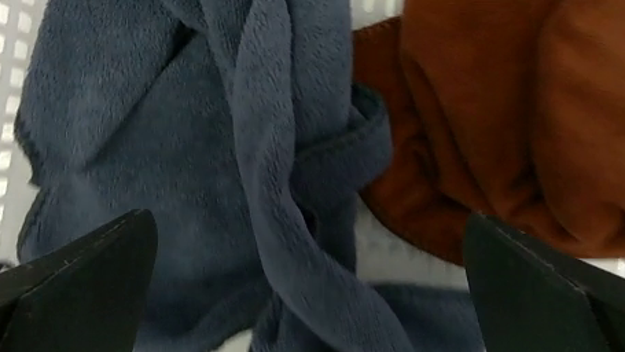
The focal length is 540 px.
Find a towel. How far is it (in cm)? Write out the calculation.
Pixel: (191, 96)
Edge pixels: (21, 237), (382, 104)
Span in pixels = sqrt((382 - 21)**2 + (237 - 104)**2) = 385 px
Real span ~ 14.3 cm
Depth = focal length * real span / span in pixels = 540 * 14.3 / 385 = 20.1 cm
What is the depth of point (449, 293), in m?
0.198
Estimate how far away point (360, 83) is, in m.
0.219
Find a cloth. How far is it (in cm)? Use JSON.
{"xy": [546, 101], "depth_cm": 19.1}
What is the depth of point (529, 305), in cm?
10.0
